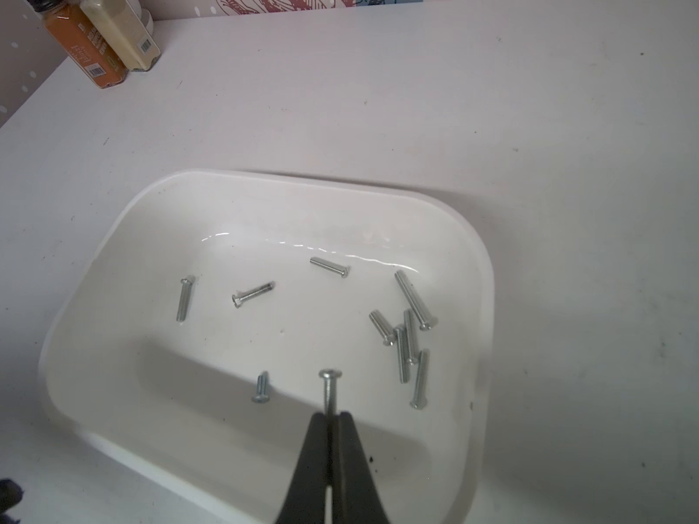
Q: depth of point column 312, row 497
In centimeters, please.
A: It's roughly 6.3 centimeters from the lens.
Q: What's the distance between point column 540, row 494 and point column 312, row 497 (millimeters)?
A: Around 167 millimeters.
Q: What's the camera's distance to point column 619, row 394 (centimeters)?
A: 18.4 centimeters or so.
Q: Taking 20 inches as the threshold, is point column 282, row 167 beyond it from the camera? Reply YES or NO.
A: NO
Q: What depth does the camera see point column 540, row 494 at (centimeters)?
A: Roughly 16.7 centimeters.
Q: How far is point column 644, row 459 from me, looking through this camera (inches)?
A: I'd say 6.7 inches.
